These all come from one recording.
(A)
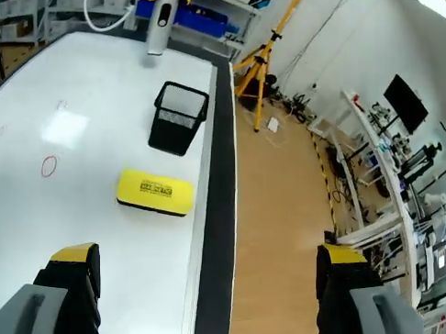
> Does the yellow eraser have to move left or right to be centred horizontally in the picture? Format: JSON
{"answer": "right"}
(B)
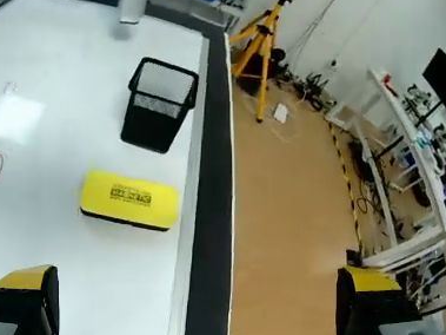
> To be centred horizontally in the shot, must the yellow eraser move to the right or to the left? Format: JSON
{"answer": "right"}
